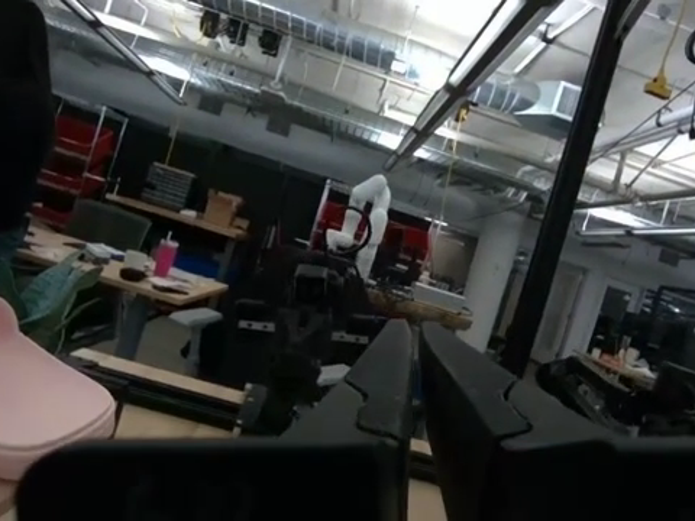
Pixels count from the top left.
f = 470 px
Q1. The gripper should point straight at the pale pink slide near x=2, y=404. How far must it move in each in-plane direction? In millimeters, please. Answer in JSON. Use signs: + is left and up.
A1. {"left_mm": 249, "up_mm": -132}

Q2. How far must you still advance to be level with the pale pink slide near x=2, y=404? In millimeters, please. Answer in JSON.
A2. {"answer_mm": 154}

